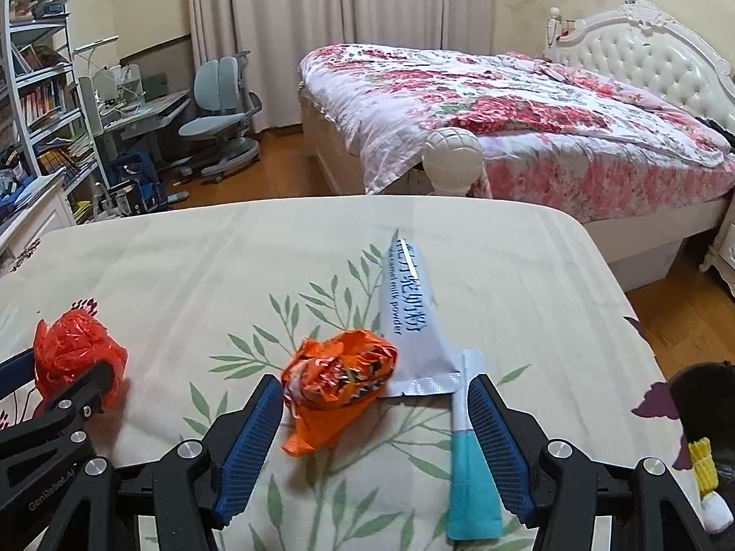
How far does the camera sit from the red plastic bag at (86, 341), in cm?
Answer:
13.2 centimeters, roughly.
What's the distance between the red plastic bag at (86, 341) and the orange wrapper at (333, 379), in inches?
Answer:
Looks like 5.3 inches.
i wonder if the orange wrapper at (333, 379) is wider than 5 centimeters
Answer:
No
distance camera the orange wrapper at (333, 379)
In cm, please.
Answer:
I'd estimate 13.1 centimeters.
